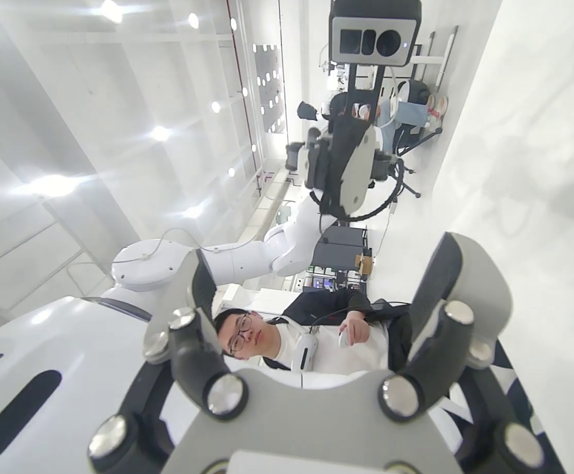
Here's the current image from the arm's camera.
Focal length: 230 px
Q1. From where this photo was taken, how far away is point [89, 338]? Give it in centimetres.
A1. 31.5 cm

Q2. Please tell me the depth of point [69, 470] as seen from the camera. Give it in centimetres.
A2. 24.3 cm

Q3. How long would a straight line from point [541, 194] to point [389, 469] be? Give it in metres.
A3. 0.284 m

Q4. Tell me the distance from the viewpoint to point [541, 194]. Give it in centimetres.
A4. 19.3 cm

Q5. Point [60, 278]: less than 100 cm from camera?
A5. no

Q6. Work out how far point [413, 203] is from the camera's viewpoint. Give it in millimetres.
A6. 2662 mm

